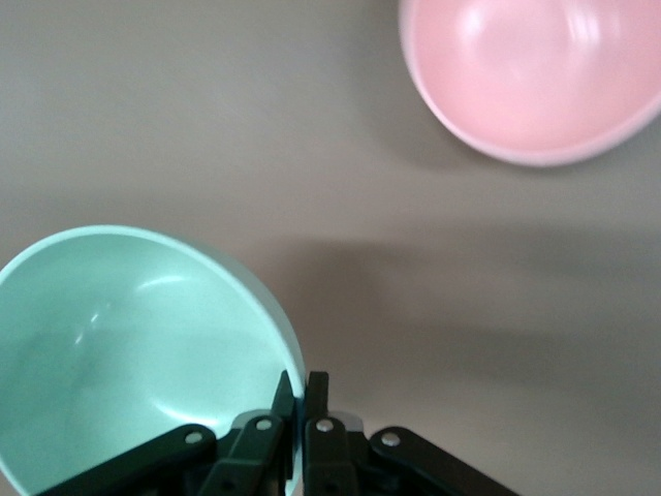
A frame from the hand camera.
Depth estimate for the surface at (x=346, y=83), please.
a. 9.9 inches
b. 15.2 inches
a
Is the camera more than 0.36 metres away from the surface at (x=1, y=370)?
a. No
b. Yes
a
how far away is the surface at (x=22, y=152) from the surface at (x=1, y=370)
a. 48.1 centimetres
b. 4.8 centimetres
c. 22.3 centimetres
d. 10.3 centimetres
c
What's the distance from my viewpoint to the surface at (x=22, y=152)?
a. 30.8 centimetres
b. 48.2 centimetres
a
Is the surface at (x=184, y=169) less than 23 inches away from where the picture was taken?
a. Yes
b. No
a
